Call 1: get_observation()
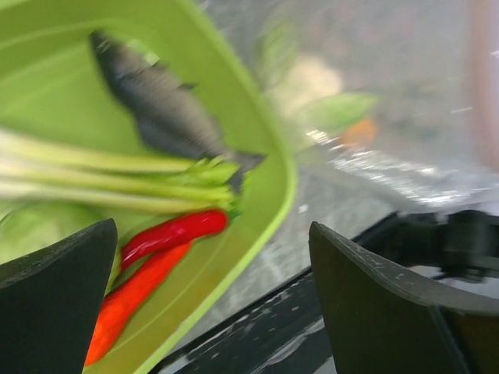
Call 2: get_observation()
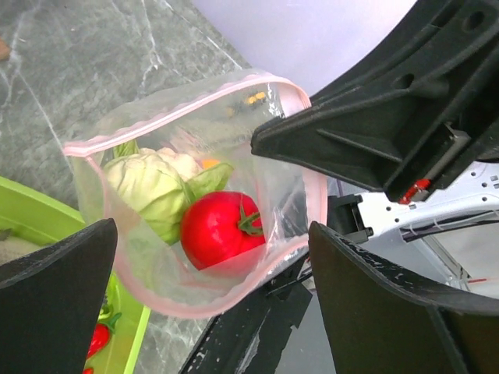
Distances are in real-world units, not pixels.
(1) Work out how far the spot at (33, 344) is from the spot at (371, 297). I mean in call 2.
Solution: About 8.7cm apart.
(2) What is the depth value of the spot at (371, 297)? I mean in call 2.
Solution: Close to 8.7cm.
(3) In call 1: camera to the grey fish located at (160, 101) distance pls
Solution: The depth is 31.7cm.
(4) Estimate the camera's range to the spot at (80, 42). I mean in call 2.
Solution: That's 49.0cm.
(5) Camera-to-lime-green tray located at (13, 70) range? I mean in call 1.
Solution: Somewhere near 28.3cm.
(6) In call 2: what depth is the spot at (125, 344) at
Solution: 32.6cm or so.
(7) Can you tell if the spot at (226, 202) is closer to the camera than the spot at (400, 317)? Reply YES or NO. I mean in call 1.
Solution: NO.
